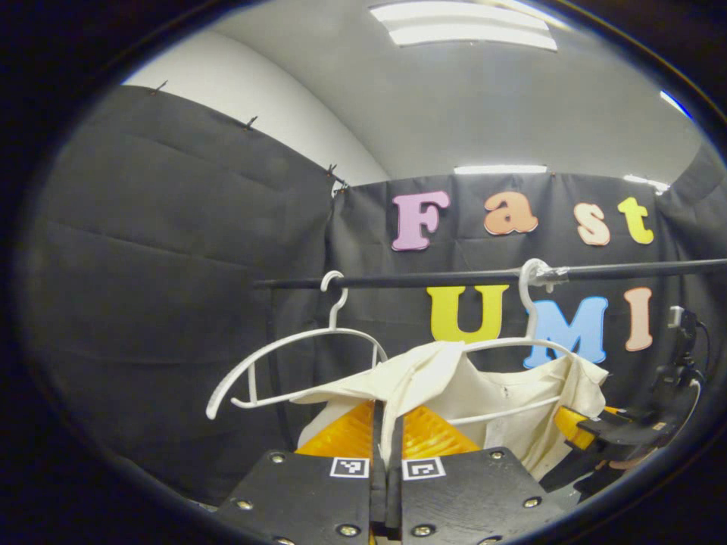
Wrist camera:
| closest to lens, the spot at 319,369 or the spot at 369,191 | The spot at 319,369 |
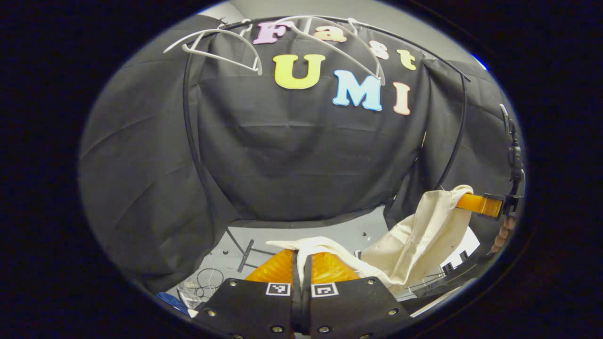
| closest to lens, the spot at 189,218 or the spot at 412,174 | The spot at 189,218 |
